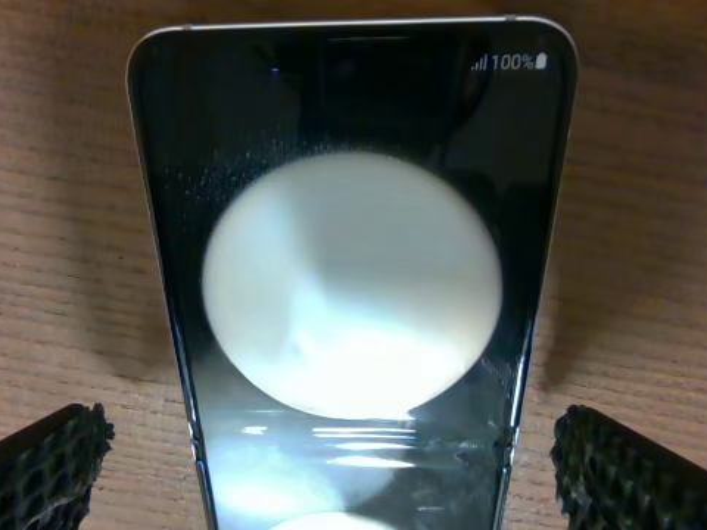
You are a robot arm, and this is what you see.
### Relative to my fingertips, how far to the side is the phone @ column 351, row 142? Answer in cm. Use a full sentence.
The TCP must translate sideways to align with the phone, by 0.4 cm right.

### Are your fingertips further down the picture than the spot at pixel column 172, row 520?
No.

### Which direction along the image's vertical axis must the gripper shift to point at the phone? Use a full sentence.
The gripper, to aim squarely at the phone, must move in the image up.

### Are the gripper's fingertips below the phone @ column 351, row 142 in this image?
Yes.

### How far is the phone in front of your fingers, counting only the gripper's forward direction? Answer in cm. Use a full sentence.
To be level with the phone, the gripper must still advance 0.9 cm.

